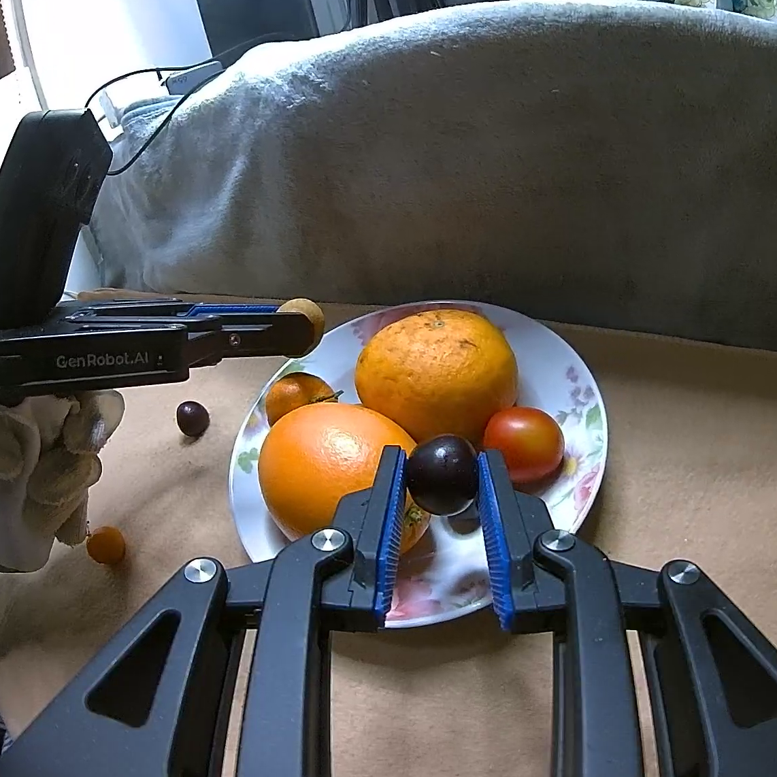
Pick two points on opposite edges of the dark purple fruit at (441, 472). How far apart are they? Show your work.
True size ≈ 2.3 cm
Edges: (441, 436), (441, 515)
Apparent size = 515 − 436 = 79 px
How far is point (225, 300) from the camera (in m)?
0.33
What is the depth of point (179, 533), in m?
0.19
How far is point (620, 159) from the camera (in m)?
0.16
